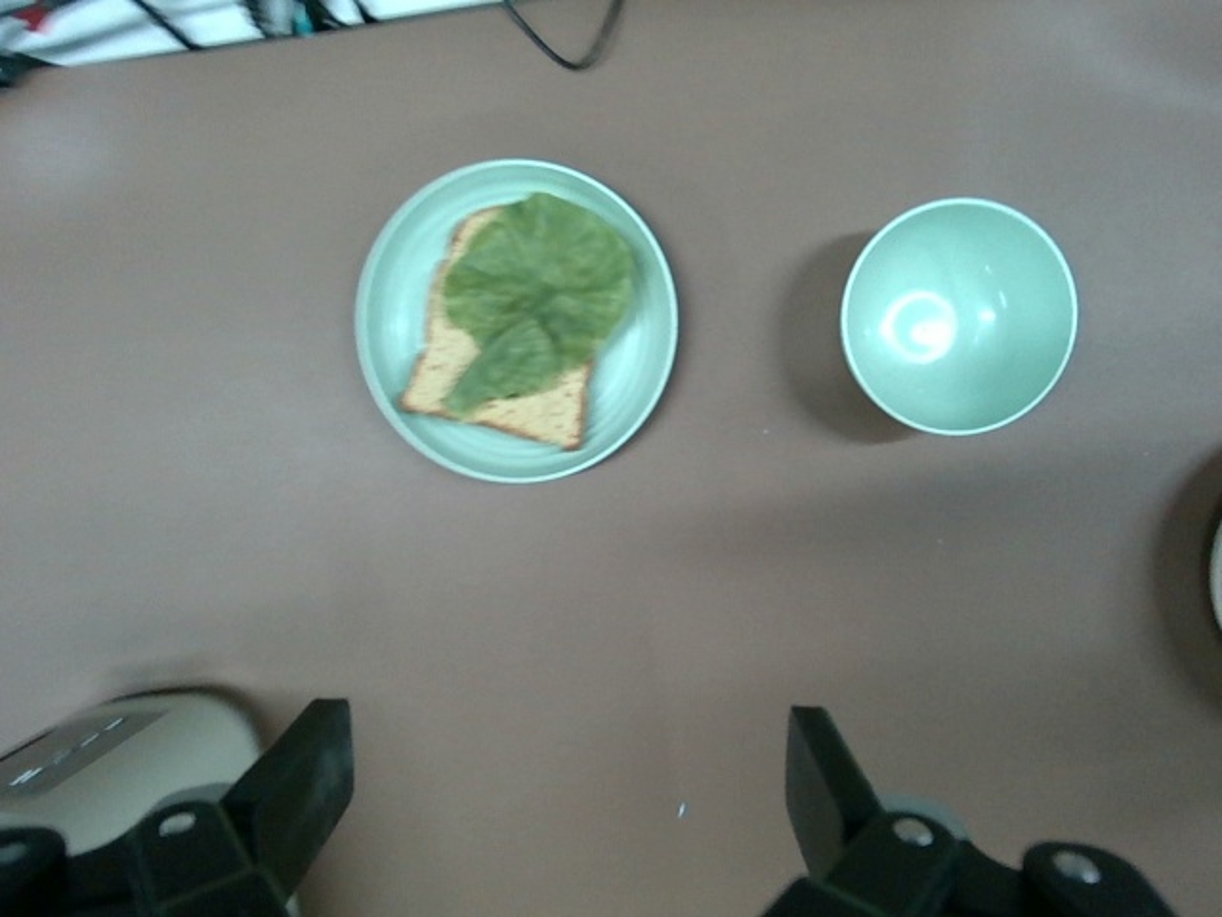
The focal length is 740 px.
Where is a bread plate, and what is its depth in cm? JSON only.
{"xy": [634, 363], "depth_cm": 47.0}
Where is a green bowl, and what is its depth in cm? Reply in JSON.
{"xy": [961, 300], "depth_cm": 45.8}
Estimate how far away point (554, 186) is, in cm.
46.3
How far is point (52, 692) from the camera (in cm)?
51.0
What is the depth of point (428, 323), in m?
0.466
